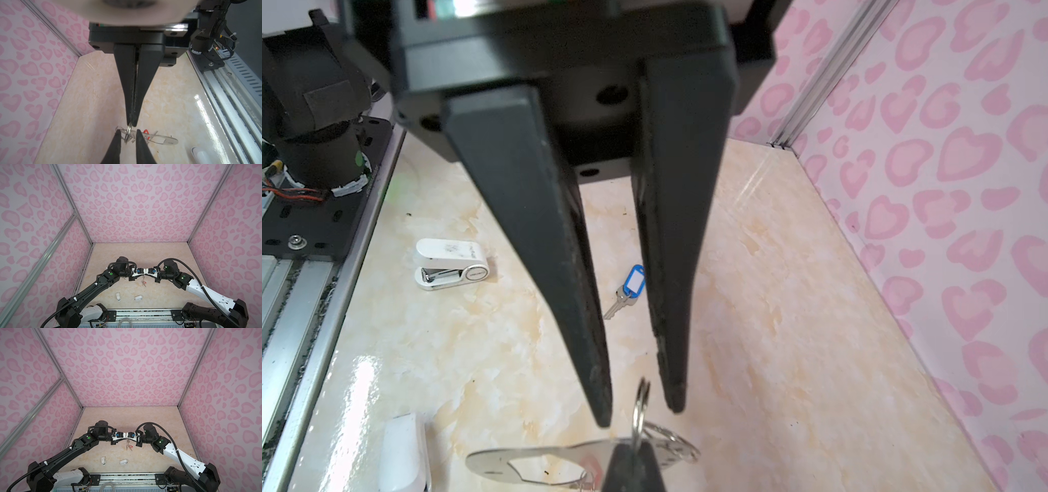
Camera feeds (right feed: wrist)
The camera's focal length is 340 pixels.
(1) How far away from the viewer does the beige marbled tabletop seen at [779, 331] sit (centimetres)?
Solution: Seen from the camera, the beige marbled tabletop seen at [779, 331] lies at a depth of 45.1 cm.
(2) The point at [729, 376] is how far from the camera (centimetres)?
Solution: Relative to the camera, the point at [729, 376] sits at a depth of 38.5 cm.
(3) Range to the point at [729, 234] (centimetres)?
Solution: From where the picture was taken, the point at [729, 234] is about 53.5 cm away.
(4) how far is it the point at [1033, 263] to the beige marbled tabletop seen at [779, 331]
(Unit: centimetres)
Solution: Going straight from the point at [1033, 263] to the beige marbled tabletop seen at [779, 331] covers 31.6 cm.
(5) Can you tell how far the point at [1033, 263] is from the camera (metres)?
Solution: The distance from the camera to the point at [1033, 263] is 0.454 m.
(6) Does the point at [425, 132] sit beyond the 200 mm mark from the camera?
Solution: no
